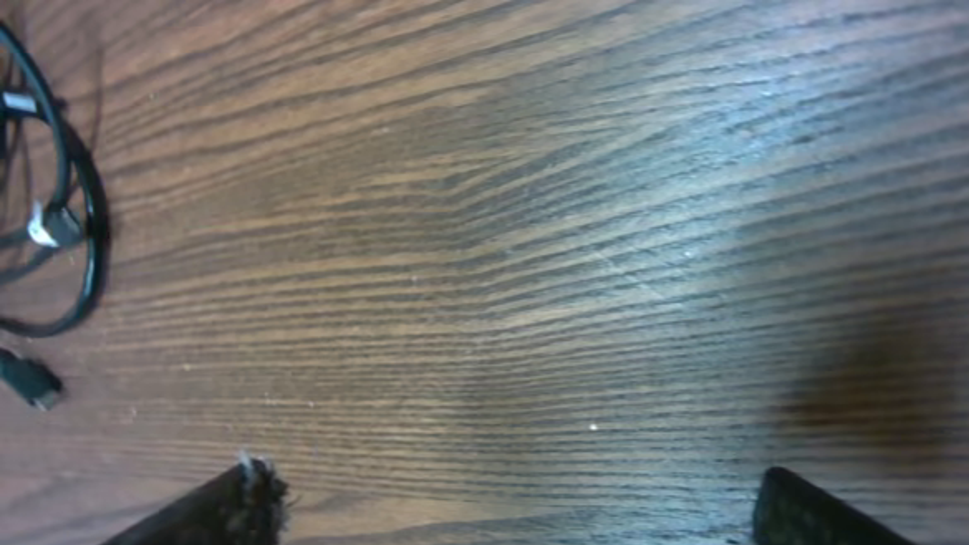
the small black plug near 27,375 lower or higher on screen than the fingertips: Higher.
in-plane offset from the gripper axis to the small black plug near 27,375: Left by 0.226 m and down by 0.062 m.
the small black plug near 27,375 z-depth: 0.241 m.
